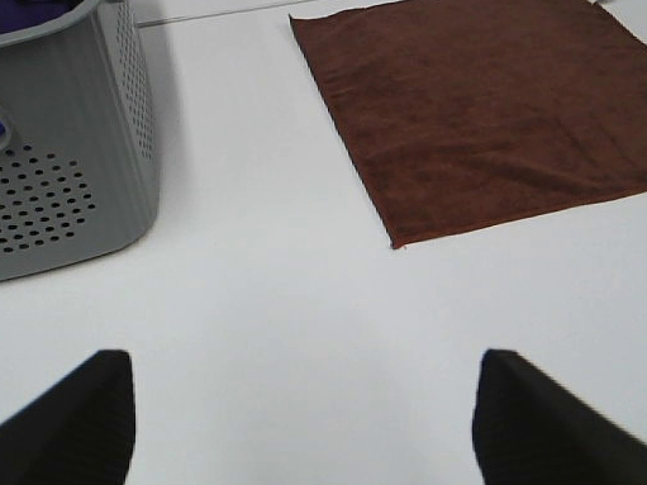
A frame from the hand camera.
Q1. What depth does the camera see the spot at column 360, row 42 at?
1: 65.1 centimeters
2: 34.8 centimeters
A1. 1

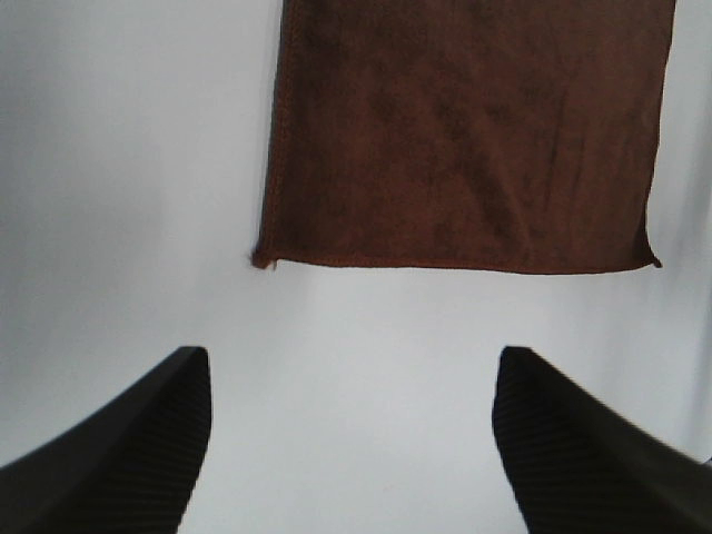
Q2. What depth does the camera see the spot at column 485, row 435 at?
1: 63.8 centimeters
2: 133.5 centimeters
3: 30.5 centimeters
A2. 3

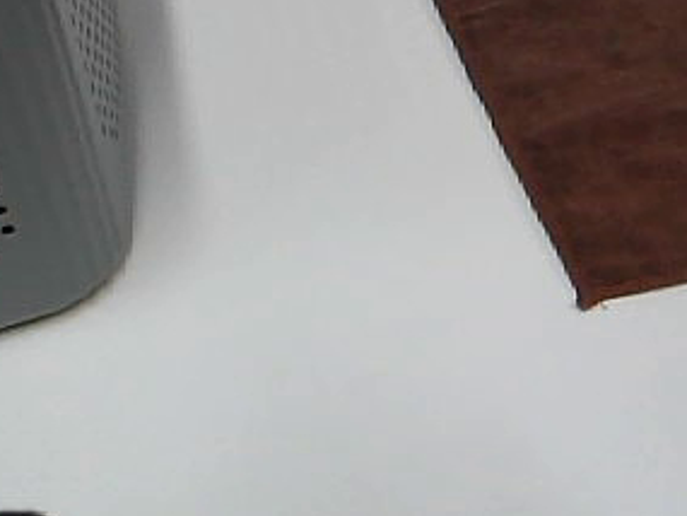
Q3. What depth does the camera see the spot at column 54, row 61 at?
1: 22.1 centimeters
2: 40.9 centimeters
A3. 2

